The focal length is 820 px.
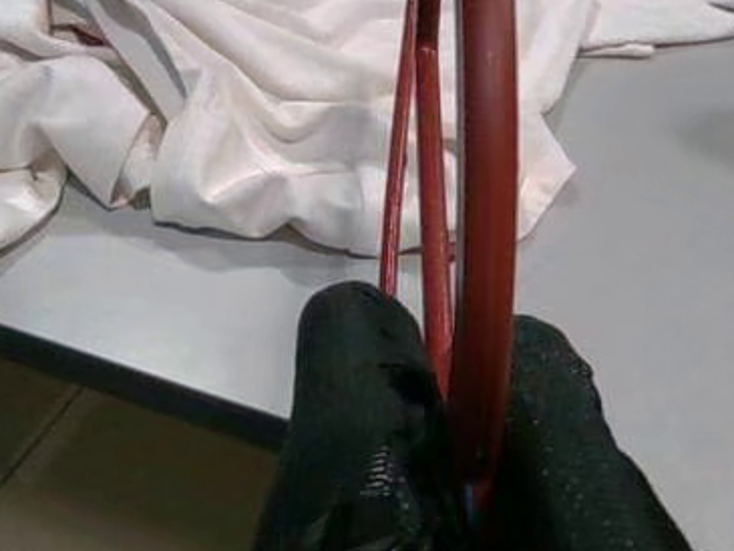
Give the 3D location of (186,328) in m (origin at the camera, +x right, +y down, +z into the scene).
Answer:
(-0.058, 0.017, 0.264)

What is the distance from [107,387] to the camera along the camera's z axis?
25.6 cm

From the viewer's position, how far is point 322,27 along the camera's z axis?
0.411 metres

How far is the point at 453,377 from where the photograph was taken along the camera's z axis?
66mm

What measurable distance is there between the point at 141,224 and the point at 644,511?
26.4 cm

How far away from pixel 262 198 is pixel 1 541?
0.819 meters

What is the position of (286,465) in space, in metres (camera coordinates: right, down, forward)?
(-0.007, 0.015, 0.066)

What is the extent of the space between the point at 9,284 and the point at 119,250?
38 mm

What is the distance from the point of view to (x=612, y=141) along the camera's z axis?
1.332 ft

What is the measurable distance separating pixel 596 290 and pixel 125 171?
181mm

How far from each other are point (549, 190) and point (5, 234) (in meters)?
0.210

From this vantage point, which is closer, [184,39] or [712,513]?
[712,513]

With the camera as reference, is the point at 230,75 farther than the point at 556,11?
No

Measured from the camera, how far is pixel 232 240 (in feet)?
0.991

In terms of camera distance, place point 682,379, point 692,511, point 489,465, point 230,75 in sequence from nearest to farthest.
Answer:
1. point 489,465
2. point 692,511
3. point 682,379
4. point 230,75

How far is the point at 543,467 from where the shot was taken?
63 mm

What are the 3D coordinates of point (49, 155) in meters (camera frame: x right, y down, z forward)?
(-0.119, -0.045, 0.306)

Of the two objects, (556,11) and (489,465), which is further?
(556,11)

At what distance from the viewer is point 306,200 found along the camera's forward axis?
29.5 centimetres

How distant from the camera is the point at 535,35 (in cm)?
46.2

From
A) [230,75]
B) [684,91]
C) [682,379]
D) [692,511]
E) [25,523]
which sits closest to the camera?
[692,511]

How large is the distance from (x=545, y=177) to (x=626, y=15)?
9.09 inches

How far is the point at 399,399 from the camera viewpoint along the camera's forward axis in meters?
0.068
